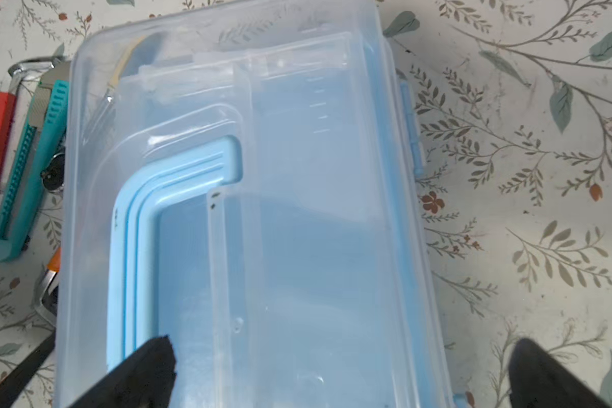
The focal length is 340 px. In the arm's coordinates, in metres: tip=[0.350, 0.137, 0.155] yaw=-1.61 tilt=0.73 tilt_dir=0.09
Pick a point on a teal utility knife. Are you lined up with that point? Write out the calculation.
Teal utility knife: pixel (44, 128)
Where the gripper would land if it went straight down: (361, 297)
Error right in the image ≈ -0.256 m
Error up in the image ≈ 0.120 m
Image right, in the arm's axes = (cos(yaw), sin(yaw)) = (cos(-1.61), sin(-1.61)) = (-0.039, -0.999)
Image up, in the arm's axes = (-sin(yaw), cos(yaw)) = (0.999, -0.039)
Move = error right * image right + error up * image up = -0.256 * (-0.039, -0.999) + 0.120 * (0.999, -0.039) = (0.130, 0.251) m
Target = tip + move = (0.350, 0.137) + (0.130, 0.251) = (0.480, 0.388) m
Distance to move = sqrt(0.130^2 + 0.251^2) = 0.283 m
Lined up (within 0.02 m)? 0.283 >= 0.02, so no
